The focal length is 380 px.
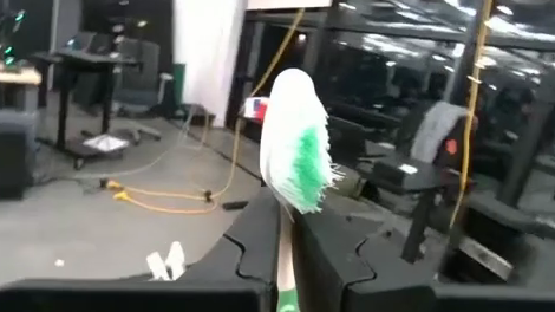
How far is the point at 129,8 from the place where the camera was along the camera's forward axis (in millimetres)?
3249

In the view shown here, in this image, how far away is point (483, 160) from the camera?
3.31m

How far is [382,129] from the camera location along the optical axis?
12.665ft

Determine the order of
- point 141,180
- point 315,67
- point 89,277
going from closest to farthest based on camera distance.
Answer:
point 89,277, point 141,180, point 315,67

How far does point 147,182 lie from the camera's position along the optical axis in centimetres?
320.4

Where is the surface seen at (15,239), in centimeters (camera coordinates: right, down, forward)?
(-148.9, 47.6, 206.3)

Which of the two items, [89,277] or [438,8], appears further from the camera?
[438,8]

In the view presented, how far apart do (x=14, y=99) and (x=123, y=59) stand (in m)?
0.95

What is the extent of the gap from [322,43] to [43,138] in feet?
10.10

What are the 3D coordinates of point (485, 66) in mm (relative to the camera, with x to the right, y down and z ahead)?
(1721, -744, 3274)

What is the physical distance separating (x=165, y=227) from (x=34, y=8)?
340.6 centimetres

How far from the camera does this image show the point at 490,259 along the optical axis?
9.31 inches

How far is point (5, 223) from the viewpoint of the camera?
2182 mm

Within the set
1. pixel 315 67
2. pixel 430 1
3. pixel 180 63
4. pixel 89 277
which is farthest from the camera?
pixel 180 63

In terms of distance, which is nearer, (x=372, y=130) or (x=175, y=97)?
(x=372, y=130)

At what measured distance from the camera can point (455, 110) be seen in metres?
2.99

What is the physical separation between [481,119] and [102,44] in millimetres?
3290

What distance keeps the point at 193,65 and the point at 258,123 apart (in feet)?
9.78

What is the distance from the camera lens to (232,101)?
5.48 metres

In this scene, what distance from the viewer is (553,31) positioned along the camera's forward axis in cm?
296.2

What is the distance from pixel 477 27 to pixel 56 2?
458.0 cm

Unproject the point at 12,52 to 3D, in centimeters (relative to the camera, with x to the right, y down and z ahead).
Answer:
(-200.2, -77.8, 267.3)
